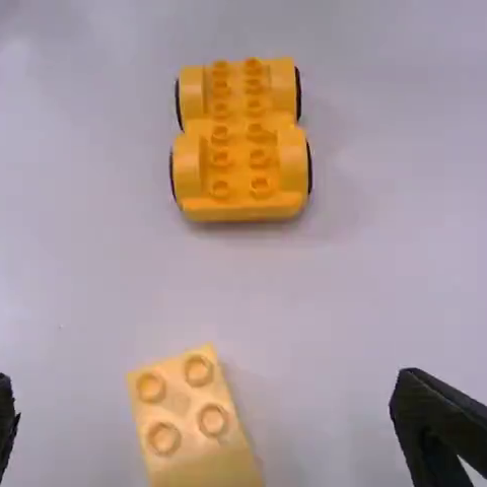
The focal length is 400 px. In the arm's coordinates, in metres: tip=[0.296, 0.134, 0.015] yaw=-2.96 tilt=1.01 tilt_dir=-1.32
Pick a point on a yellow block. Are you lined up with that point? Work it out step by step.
Yellow block: at (191, 433)
Spot straight below the gripper: (217, 416)
Error right in the picture ≈ -0.008 m
Error up in the picture ≈ -0.005 m
Picture right, in the arm's axes = (cos(yaw), sin(yaw)) = (cos(-2.96), sin(-2.96)) = (-0.984, -0.181)
Picture up, in the arm's axes = (-sin(yaw), cos(yaw)) = (0.181, -0.984)
Move = error right × picture right + error up × picture up = -0.008 × (-0.984, -0.181) + (-0.005) × (0.181, -0.984) = (0.007, 0.006) m
New position = tip + move = (0.296, 0.134) + (0.007, 0.006) = (0.303, 0.140) m
Distance to move = √(0.007² + 0.006²) = 0.009 m
Lined up (within 0.02 m)? 0.009 < 0.02, so yes
